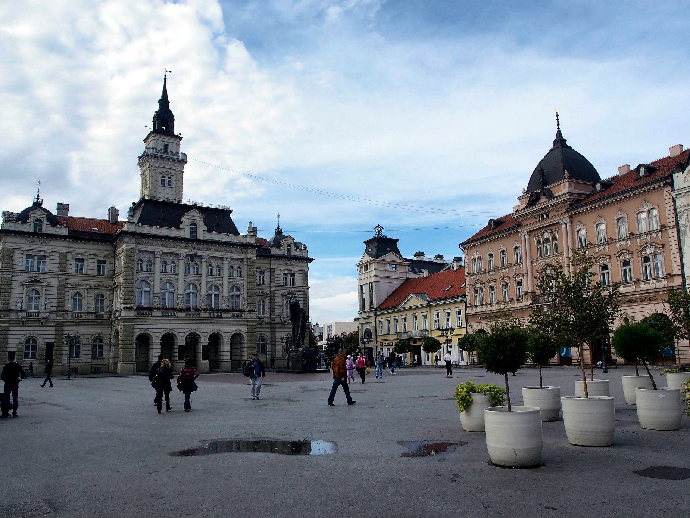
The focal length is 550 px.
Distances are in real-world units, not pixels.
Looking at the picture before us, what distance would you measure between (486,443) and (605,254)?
37.8 m

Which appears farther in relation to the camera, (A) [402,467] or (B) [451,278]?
(B) [451,278]

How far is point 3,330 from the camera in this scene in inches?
2100

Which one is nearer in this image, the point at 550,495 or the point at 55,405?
the point at 550,495

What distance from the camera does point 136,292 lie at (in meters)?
57.3

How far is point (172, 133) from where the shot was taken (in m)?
67.5

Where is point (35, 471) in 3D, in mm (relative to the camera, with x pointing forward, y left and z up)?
(8695, 4848, -3319)

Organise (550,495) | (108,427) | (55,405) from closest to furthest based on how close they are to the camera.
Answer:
(550,495), (108,427), (55,405)

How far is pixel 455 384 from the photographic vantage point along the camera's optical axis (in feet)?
80.8

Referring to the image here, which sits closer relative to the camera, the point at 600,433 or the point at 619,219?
the point at 600,433

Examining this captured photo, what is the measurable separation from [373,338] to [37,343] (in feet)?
138

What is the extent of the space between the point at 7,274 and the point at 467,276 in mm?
46239

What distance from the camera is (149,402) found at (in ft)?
66.0

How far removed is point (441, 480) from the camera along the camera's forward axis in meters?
7.35

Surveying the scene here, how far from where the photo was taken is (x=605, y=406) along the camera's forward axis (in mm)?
9026

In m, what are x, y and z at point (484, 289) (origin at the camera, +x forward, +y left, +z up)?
(55.93, -14.28, -3.09)

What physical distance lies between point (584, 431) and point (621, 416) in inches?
169

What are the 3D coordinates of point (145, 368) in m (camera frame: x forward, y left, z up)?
(58.41, 21.06, -11.54)

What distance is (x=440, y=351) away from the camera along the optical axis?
6268 centimetres

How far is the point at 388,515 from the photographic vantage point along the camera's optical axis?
5.97 m

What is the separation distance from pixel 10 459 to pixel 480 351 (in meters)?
8.91

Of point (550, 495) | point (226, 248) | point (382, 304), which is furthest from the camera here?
point (382, 304)

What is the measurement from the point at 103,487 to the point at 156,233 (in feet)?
178
